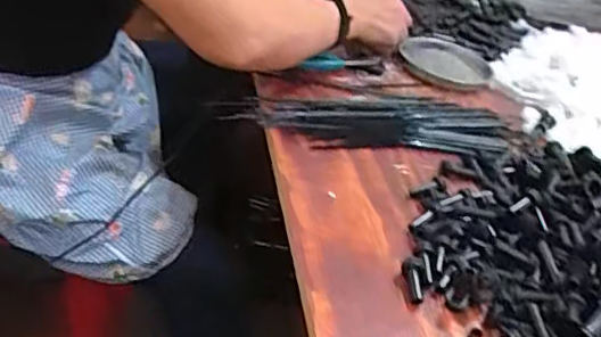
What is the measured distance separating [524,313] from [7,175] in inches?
24.24

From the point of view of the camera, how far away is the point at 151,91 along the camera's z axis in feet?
3.361

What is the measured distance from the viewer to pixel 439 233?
55.7 centimetres

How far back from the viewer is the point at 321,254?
520 mm

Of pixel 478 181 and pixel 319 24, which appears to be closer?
pixel 478 181

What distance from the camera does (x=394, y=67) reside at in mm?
841

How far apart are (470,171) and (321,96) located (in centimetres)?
19.5

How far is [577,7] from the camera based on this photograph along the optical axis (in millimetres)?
1188

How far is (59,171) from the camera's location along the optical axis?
2.612ft

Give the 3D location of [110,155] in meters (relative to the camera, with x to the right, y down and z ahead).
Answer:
(-0.249, -0.017, 0.829)

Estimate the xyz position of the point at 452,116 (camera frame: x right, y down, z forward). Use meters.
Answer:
(0.179, -0.061, 0.745)

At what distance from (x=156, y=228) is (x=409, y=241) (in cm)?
40.1

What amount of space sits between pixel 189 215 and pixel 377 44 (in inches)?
13.46

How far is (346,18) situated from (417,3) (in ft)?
1.032

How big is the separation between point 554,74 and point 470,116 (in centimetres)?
20.8

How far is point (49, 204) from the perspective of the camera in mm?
790

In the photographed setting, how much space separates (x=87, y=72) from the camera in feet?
2.804

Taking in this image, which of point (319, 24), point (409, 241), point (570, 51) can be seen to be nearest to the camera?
point (409, 241)

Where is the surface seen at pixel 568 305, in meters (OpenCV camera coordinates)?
(0.205, 0.105, 0.482)

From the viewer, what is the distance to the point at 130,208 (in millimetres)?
822

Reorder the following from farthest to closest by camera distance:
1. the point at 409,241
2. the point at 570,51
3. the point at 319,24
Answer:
the point at 570,51
the point at 319,24
the point at 409,241

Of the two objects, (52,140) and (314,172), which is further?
(52,140)

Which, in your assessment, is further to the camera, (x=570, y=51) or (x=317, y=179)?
(x=570, y=51)
